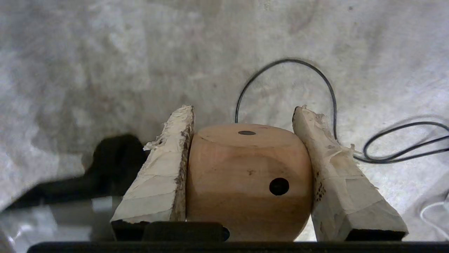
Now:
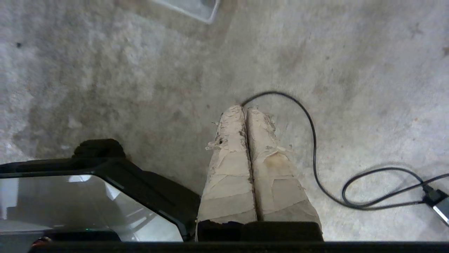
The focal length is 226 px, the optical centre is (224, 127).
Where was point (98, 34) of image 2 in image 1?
[74, 24]
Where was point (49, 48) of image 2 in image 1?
[28, 48]
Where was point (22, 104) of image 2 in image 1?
[26, 111]
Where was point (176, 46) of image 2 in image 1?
[165, 23]
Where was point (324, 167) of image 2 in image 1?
[345, 129]
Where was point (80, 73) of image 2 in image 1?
[71, 70]
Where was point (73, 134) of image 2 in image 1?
[86, 131]
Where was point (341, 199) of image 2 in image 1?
[362, 156]
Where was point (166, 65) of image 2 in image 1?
[159, 47]
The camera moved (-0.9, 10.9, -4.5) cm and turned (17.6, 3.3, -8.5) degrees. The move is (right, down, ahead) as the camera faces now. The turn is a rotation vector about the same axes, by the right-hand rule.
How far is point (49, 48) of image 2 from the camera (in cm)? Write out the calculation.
Same point in image 1: (28, 48)
Lens distortion: small
With the camera's turn undone = (28, 48) rotated by (-17.6, -3.3, 8.5) degrees = (29, 90)
Parallax in y = 90 - 48 = 42 px
Pixels from centre = 90 - 127 = -37 px
Depth = (focal length · move down - pixels from centre · move ahead) / parallax = (226 · 10.9 - (-37) · (-4.5)) / 42 = (2463.4 - 166.5) / 42 = 2296.9 / 42 = 54.7 cm
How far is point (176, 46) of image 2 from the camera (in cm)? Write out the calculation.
Same point in image 1: (165, 23)
Lens distortion: small
With the camera's turn undone = (165, 23) rotated by (-17.6, -3.3, 8.5) degrees = (167, 90)
Parallax in y = 90 - 46 = 44 px
Pixels from centre = 90 - 127 = -37 px
Depth = (focal length · move down - pixels from centre · move ahead) / parallax = (226 · 10.9 - (-37) · (-4.5)) / 44 = (2463.4 - 166.5) / 44 = 2296.9 / 44 = 52.2 cm
